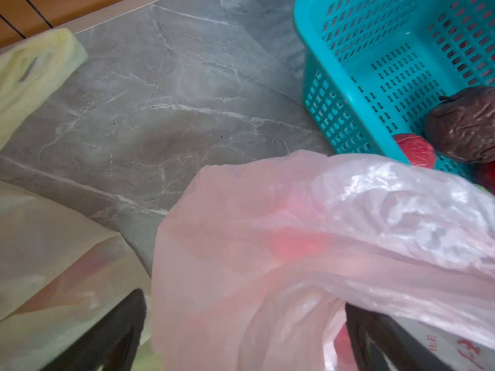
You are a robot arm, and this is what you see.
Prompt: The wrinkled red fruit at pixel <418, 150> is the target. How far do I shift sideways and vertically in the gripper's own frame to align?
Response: 0.171m right, then 0.021m up.

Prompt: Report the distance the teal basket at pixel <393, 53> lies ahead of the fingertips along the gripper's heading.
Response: 0.267m.

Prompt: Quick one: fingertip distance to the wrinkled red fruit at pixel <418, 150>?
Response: 0.221m.

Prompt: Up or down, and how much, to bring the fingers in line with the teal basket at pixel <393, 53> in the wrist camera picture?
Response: 0.108m up.

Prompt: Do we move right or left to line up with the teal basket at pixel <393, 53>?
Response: Right.

